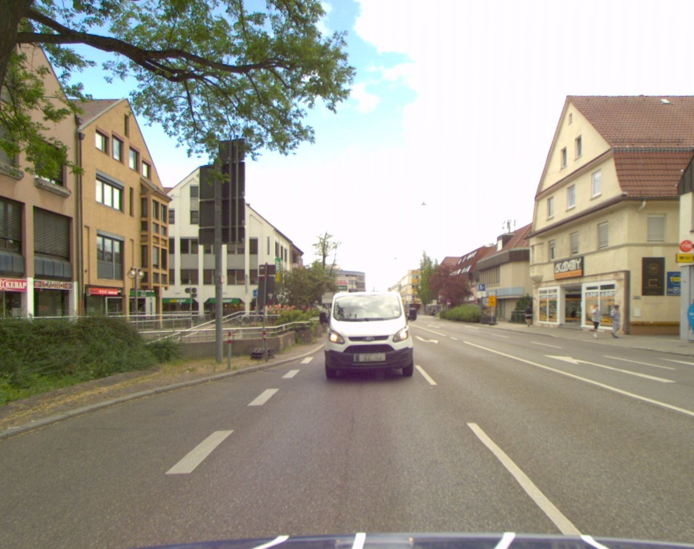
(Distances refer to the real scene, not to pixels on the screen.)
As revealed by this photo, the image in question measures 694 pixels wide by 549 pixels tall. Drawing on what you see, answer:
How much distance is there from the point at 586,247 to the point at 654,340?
875 centimetres

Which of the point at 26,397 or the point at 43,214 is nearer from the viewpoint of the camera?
the point at 26,397

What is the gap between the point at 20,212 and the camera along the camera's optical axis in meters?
20.7

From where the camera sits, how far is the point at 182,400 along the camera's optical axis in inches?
330

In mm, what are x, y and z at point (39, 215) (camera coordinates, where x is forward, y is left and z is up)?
(21958, 14693, 2709)

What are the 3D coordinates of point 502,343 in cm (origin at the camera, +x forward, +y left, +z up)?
(1860, -676, -304)

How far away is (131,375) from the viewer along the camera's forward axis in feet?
32.7

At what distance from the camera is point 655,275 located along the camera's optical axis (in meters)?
22.3

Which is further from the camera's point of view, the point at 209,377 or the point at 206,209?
the point at 206,209

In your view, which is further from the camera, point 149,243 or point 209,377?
point 149,243

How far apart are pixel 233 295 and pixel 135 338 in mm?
37897

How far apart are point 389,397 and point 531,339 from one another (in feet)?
54.3

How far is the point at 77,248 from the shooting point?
2420 centimetres

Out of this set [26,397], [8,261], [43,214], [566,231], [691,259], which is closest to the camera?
[26,397]

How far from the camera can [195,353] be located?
1318cm

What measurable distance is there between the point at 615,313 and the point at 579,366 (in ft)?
39.0

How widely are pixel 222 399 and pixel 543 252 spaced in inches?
1200

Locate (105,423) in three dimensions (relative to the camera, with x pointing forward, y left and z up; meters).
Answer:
(6.69, 3.70, -2.30)

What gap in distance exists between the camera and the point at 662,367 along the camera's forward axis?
11.4 metres

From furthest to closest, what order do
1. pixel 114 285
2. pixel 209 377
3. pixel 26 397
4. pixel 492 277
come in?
pixel 492 277 → pixel 114 285 → pixel 209 377 → pixel 26 397

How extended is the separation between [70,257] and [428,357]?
790 inches

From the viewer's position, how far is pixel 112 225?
27.7 m

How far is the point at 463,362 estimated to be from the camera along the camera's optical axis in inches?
506
